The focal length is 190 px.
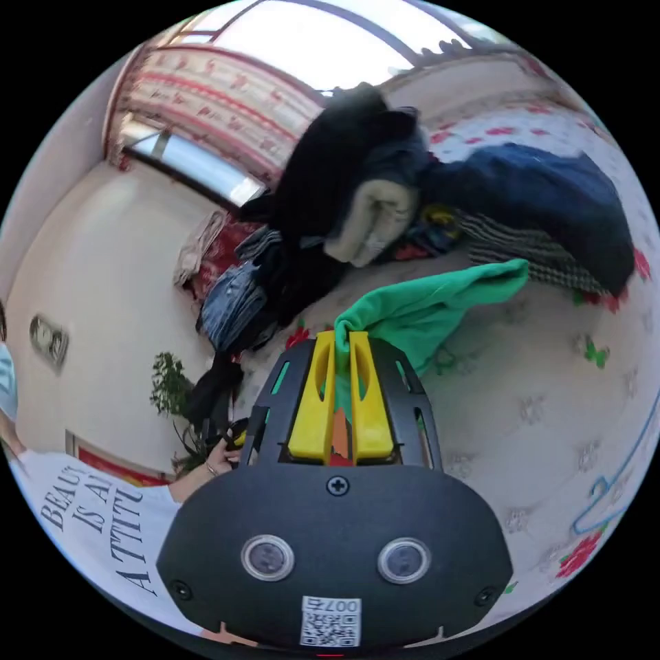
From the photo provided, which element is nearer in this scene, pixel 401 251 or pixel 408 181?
pixel 408 181

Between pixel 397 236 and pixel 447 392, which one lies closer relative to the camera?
pixel 447 392

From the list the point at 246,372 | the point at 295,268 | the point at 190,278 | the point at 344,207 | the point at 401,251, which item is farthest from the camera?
the point at 190,278

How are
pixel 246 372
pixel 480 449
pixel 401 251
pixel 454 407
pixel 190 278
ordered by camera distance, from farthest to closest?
pixel 190 278 > pixel 246 372 > pixel 401 251 > pixel 454 407 > pixel 480 449

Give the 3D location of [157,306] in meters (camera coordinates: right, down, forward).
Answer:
(-1.458, -0.247, 1.262)

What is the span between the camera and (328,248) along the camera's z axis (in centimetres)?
48.8

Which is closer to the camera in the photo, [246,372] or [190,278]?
[246,372]

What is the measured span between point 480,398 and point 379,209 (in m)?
0.384

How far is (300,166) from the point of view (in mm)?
268

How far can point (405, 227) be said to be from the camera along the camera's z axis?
0.354 metres

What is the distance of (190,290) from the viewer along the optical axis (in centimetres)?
143.1

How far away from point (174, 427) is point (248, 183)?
2304mm

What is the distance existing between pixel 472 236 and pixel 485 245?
3.1cm

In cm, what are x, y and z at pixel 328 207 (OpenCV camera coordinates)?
(0.3, -25.7, 34.1)

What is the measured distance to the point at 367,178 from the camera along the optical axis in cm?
26.9

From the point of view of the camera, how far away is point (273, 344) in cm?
83.2

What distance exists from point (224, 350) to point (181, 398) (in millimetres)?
604

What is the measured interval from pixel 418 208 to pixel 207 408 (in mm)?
1094

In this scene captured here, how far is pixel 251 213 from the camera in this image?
55.5 cm

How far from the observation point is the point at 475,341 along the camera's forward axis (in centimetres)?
27.6

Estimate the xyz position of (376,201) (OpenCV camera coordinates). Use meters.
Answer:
(0.092, -0.252, 0.306)

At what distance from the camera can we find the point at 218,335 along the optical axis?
2.485 ft

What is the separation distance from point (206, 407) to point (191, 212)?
6.459ft
